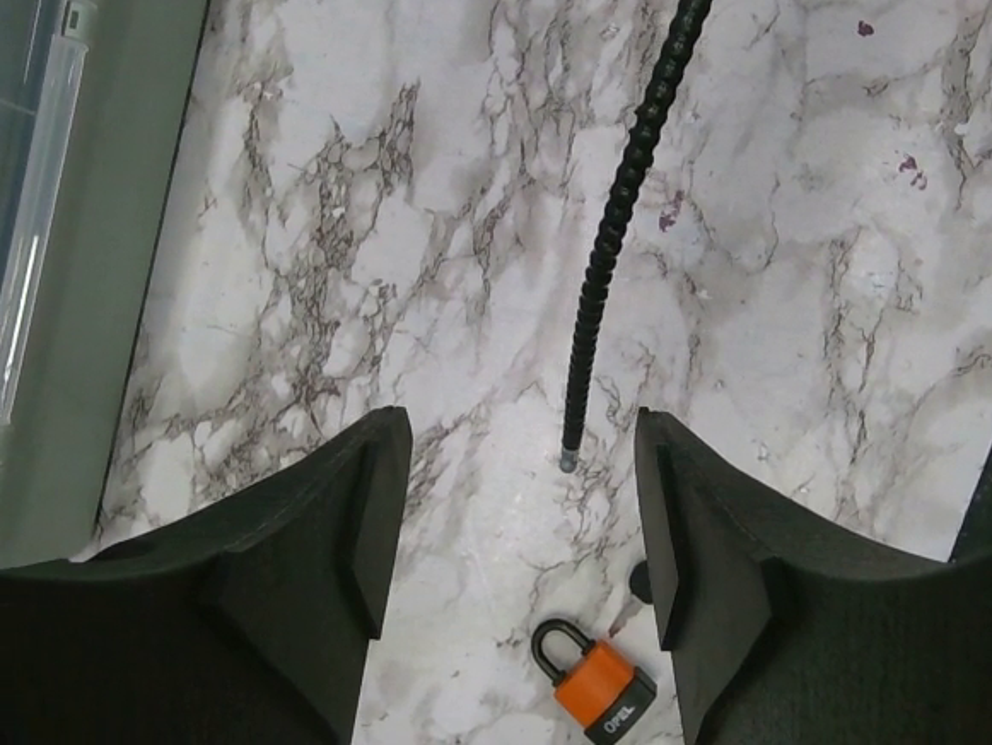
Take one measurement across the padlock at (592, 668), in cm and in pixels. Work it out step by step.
True size ≈ 4.4 cm
Edges: (559, 703), (614, 647)
Apparent size = √((614 − 559)² + (703 − 647)²) = 78 px
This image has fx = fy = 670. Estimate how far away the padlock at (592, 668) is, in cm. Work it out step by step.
Distance = focal length × true size ÷ apparent size = 670 × 4.4 ÷ 78 = 37.8 cm
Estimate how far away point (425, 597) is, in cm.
40.4
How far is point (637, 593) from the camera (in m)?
0.381
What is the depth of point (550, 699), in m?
0.396
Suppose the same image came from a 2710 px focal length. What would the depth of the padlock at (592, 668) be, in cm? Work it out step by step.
Distance = focal length × true size ÷ apparent size = 2710 × 4.4 ÷ 78 = 152.9 cm
